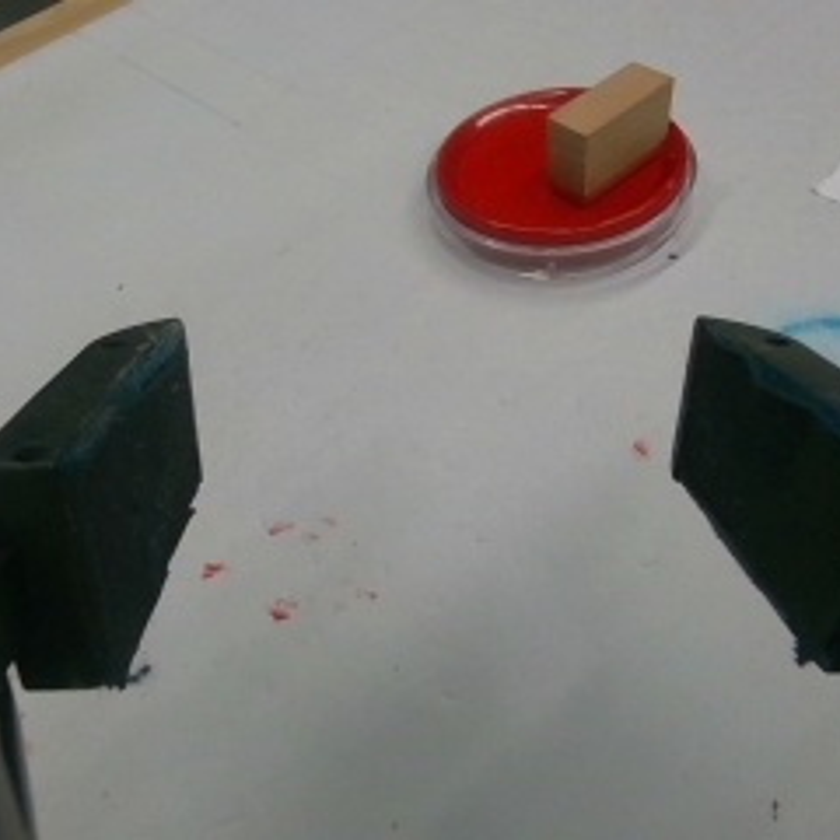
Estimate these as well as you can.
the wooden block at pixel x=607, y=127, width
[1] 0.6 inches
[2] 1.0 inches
2
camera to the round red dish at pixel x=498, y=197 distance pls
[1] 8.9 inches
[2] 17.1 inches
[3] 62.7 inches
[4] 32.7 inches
1
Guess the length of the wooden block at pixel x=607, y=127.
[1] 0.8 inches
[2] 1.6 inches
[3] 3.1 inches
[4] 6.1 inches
2
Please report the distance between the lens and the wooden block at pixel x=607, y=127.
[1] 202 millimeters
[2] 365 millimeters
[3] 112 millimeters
1
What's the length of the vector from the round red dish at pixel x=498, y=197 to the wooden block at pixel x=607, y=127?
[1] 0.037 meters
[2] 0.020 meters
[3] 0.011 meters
1
